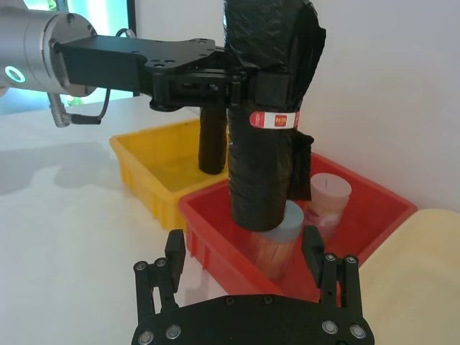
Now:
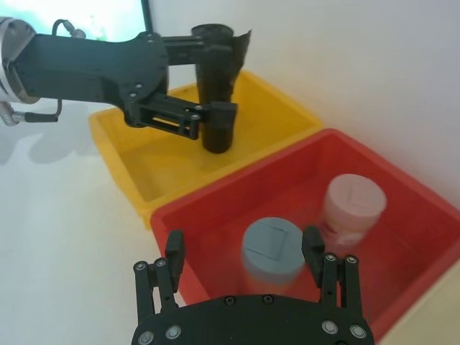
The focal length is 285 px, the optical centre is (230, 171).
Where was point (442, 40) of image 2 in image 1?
[371, 85]
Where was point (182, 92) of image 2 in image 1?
[182, 125]
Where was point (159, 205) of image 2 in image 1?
[184, 195]
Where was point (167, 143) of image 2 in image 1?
[168, 167]
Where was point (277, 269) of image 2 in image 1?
[284, 225]
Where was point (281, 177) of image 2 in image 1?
hidden
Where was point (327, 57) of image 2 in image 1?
hidden
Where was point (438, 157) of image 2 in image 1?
[382, 164]
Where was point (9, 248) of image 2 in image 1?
[36, 246]
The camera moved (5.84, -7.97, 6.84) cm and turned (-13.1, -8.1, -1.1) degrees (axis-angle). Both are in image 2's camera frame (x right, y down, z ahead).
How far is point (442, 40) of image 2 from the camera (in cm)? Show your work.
In image 1: (371, 85)
Lens distortion: small
Corrected for the turn = (371, 85) rotated by (13.1, 8.1, 1.1) degrees = (448, -2)
Shift in y = -2 - 40 = -42 px
Pixels from centre = -2 - 171 = -173 px
Depth = (focal length * move down - pixels from centre * move ahead) / shift = (285 * (-7.97) - (-173) * 6.84) / (-42) = (-2271.45 - (-1183.32)) / (-42) = -1088.13 / (-42) = 25.9 cm
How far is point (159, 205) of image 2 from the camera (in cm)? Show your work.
In image 1: (184, 195)
Lens distortion: small
Corrected for the turn = (184, 195) rotated by (13.1, 8.1, 1.1) degrees = (225, 129)
Shift in y = 129 - 205 = -76 px
Pixels from centre = 129 - 171 = -42 px
Depth = (focal length * move down - pixels from centre * move ahead) / shift = (285 * (-7.97) - (-42) * 6.84) / (-76) = (-2271.45 - (-287.28)) / (-76) = -1984.17 / (-76) = 26.1 cm
